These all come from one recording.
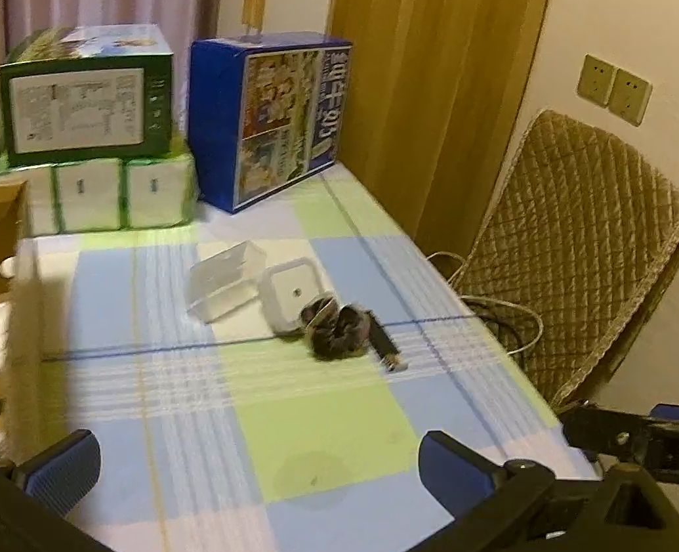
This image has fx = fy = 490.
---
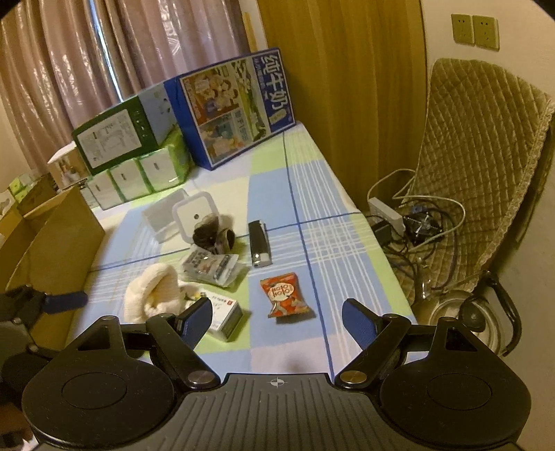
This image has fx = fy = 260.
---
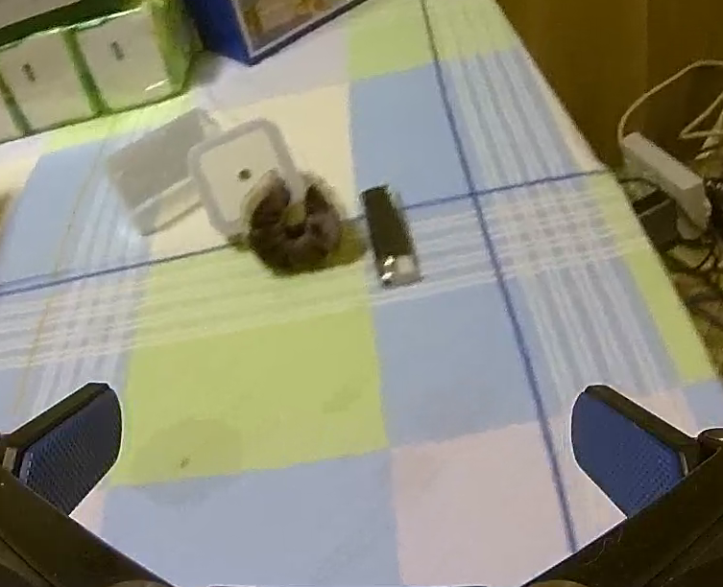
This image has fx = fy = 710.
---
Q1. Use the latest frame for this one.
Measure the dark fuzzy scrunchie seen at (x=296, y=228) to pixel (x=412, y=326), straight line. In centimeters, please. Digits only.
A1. 9.5

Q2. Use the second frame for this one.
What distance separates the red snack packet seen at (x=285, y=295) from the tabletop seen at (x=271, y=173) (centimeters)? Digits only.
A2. 29.4

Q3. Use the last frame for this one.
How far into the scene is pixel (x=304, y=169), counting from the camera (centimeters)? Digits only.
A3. 51.6

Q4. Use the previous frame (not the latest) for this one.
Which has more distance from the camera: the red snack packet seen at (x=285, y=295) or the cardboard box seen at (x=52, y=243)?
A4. cardboard box

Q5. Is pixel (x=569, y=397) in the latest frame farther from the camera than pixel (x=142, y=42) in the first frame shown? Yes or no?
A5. no

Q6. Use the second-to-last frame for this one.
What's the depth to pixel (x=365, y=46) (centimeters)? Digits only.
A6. 56.4

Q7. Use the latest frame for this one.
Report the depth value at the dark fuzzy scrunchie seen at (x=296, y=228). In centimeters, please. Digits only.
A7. 43.3

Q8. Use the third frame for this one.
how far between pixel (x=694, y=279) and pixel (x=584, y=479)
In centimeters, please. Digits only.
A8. 55.5

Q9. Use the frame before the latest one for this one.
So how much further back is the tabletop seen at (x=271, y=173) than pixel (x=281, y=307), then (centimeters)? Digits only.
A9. 23.5

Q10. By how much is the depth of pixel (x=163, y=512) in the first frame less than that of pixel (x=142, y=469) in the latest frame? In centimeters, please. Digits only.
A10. 6.1

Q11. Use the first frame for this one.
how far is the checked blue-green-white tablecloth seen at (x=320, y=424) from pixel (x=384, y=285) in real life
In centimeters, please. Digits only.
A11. 23.3

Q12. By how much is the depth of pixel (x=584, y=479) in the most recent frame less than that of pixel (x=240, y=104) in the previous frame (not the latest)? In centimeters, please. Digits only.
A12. 21.7

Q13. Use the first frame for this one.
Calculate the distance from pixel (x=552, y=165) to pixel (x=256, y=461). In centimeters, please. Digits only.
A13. 83.8

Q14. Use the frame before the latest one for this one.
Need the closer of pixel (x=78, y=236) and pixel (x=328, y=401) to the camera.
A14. pixel (x=328, y=401)

